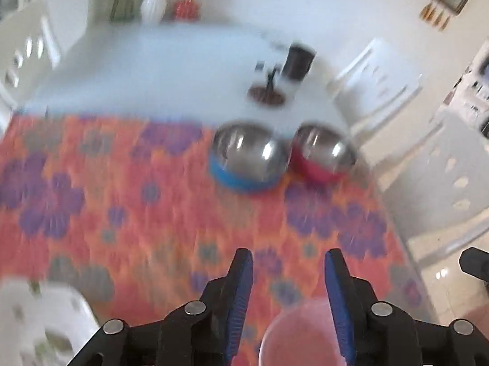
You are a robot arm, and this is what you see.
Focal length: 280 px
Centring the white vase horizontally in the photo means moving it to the right.
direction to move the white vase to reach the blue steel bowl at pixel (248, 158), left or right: right
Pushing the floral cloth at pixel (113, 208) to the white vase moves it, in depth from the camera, farther
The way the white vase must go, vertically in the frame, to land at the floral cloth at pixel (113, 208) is down.
